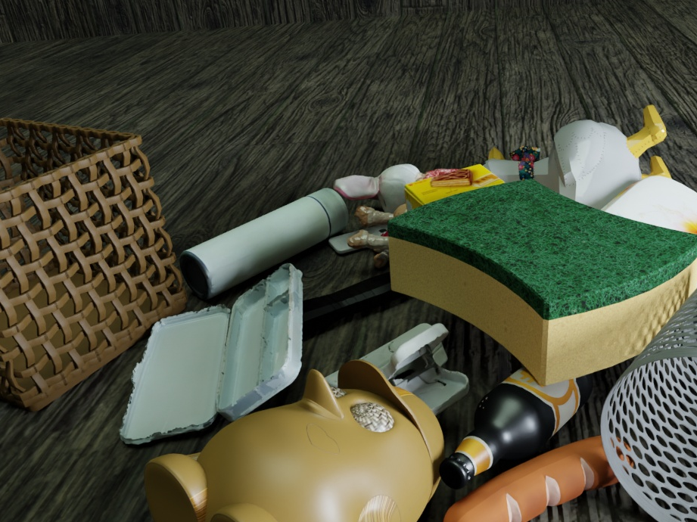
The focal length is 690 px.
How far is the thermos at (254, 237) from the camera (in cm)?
90.5
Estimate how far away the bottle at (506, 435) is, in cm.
55.6
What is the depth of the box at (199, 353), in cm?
71.0
